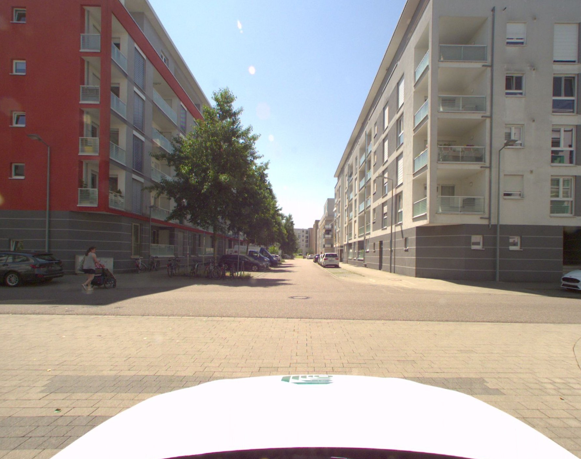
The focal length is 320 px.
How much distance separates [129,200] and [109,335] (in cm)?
1714

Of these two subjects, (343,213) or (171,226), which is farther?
(343,213)

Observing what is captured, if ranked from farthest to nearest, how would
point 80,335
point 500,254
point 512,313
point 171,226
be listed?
point 171,226, point 500,254, point 512,313, point 80,335

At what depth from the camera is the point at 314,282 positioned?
16.6 m

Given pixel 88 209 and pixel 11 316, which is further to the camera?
pixel 88 209

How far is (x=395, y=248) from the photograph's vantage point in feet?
77.7

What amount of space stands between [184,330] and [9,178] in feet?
61.8

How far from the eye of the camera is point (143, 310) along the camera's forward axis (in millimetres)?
7958

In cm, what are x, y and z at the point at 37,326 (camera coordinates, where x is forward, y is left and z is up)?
(630, 493, -189)

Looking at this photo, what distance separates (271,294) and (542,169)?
16871mm

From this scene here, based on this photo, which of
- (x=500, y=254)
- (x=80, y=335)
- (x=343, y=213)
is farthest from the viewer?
(x=343, y=213)

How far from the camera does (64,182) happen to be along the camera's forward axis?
1829 cm

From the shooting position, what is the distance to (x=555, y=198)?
17.3m

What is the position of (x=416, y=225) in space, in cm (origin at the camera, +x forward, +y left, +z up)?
(1932, -784, 20)

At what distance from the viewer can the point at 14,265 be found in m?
13.3

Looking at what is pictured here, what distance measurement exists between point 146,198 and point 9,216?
24.1 ft

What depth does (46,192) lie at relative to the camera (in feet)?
59.7

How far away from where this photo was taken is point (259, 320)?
6.85m

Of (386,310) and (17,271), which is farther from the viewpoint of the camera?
(17,271)

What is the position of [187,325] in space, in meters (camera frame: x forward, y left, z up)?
(6.46, 2.10, -1.95)

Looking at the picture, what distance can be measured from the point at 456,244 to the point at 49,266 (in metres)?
20.1

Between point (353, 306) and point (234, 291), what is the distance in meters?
5.19

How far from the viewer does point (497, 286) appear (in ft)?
47.9
